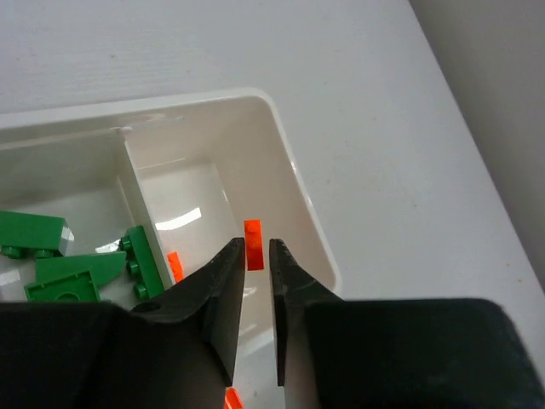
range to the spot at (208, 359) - 66 mm
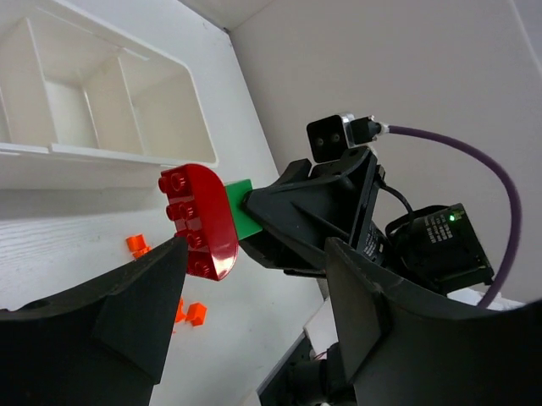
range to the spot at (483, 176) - 653 mm
